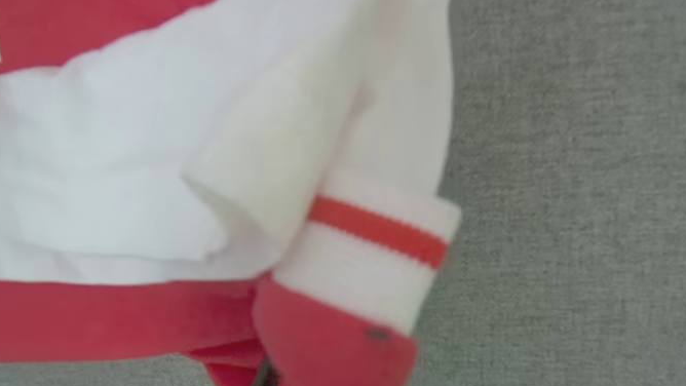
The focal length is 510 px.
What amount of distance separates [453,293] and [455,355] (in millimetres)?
17

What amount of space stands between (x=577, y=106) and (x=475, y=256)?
0.129 ft

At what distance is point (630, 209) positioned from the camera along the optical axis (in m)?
0.11

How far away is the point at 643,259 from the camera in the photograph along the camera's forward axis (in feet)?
0.37

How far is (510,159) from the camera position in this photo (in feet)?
0.38

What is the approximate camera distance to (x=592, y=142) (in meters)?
0.11

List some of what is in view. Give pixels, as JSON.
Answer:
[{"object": "folded white sleeve", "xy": [104, 181]}]

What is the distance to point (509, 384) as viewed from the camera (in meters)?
0.12

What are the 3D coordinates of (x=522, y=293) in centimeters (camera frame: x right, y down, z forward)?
(4.2, 2.3, 11.8)

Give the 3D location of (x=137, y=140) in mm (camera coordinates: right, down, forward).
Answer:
(-45, -11, 111)

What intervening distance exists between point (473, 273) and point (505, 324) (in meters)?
0.01

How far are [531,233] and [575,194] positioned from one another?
0.01 metres

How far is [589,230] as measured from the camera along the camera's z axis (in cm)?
11.5

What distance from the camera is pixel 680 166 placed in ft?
0.37

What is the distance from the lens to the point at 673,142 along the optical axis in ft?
0.37
